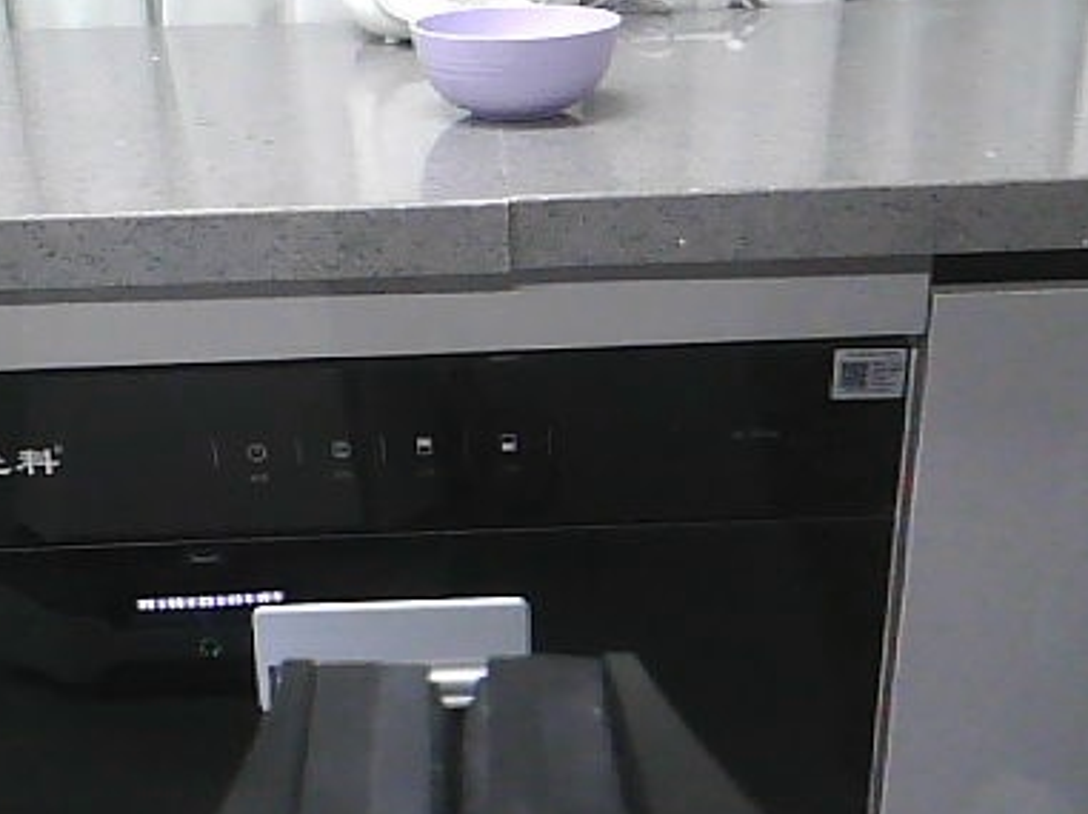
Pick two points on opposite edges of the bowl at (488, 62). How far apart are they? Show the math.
True size ~ 11.7 cm
Edge pixels: (421, 62), (609, 62)
Size in pixels = 609 - 421 = 188 px
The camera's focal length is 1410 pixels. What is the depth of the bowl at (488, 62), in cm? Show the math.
Depth = focal length * true size / size in pixels = 1410 * 11.7 / 188 = 87.8 cm
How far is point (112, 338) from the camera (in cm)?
76.7
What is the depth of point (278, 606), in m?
0.838
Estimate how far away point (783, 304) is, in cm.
76.7
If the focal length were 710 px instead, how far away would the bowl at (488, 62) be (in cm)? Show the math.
Depth = focal length * true size / size in pixels = 710 * 11.7 / 188 = 44.2 cm
